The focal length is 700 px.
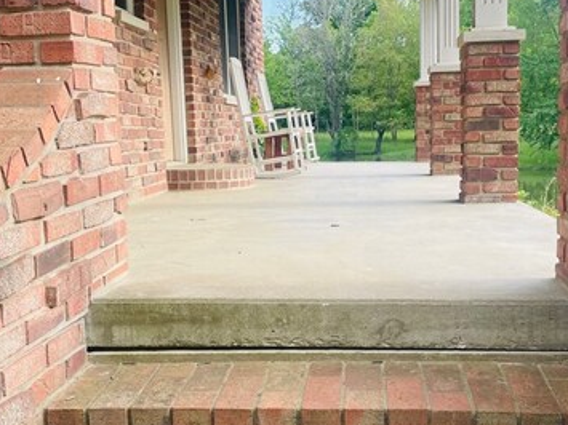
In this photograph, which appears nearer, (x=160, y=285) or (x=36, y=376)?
(x=36, y=376)

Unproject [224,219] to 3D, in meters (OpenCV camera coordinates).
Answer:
(-0.33, 0.04, 4.02)

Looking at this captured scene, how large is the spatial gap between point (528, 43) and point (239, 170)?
62.3 ft

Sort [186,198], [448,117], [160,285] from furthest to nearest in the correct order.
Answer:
1. [448,117]
2. [186,198]
3. [160,285]

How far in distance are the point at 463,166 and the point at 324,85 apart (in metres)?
21.1

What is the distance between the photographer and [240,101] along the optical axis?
7251 millimetres

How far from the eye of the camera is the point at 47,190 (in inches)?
72.8

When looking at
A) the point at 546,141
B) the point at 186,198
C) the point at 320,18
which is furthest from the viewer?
the point at 320,18

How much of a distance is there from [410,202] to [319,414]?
3167 millimetres

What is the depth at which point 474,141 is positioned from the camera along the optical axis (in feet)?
14.4

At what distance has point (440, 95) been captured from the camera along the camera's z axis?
256 inches

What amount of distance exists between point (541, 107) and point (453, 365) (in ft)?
68.1

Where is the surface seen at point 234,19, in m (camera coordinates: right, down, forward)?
(-0.67, -2.61, 9.65)

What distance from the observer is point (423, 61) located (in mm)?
9824

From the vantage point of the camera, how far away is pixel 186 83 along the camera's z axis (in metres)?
6.86

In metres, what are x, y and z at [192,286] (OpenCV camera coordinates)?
(-0.28, 0.23, 2.16)

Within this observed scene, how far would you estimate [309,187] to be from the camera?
6074 millimetres

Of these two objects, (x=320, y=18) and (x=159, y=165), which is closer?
(x=159, y=165)

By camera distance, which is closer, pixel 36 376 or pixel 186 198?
pixel 36 376

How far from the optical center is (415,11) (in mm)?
24889

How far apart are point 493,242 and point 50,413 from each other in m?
1.90

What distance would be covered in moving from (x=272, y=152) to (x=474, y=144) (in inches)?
156

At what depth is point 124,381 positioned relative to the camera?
192 cm
